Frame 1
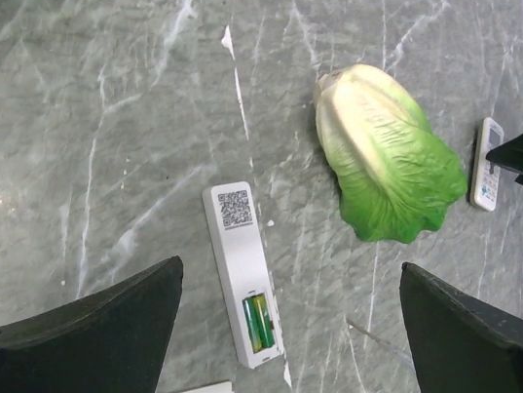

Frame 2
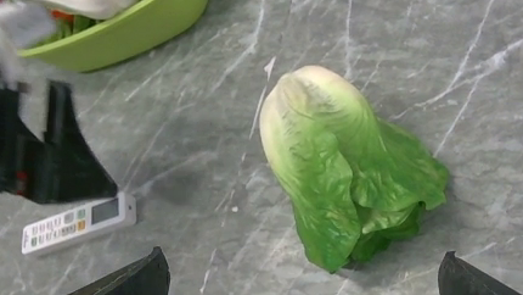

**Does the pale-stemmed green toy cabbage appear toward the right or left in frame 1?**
right

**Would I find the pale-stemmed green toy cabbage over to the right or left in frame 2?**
right

